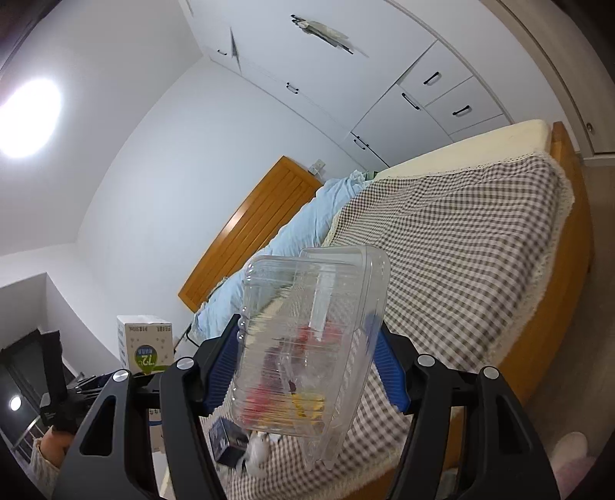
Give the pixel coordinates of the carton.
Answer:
(144, 342)

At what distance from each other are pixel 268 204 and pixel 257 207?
0.354ft

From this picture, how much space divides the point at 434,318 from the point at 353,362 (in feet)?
0.750

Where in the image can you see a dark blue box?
(227, 442)

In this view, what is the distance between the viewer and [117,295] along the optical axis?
7.102 ft

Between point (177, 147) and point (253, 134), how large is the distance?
0.854 meters

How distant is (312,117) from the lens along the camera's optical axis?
6.625ft

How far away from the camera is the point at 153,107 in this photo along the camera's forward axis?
1967mm

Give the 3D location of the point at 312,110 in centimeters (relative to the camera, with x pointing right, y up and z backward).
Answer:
(5.1, 133.1, -187.6)

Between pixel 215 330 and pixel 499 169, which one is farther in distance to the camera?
pixel 215 330

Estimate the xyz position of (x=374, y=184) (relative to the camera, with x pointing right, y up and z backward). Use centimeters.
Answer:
(25.5, 27.0, -84.3)

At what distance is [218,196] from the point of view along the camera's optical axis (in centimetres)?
219.3

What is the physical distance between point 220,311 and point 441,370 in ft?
4.997

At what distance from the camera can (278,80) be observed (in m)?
1.673

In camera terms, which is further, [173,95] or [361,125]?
[173,95]

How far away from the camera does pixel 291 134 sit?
7.142 ft

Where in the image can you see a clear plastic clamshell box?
(311,346)

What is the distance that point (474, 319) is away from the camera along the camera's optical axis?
0.703 ft

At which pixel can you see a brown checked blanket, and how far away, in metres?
(461,250), 0.298 metres

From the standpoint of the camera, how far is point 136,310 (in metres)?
2.213
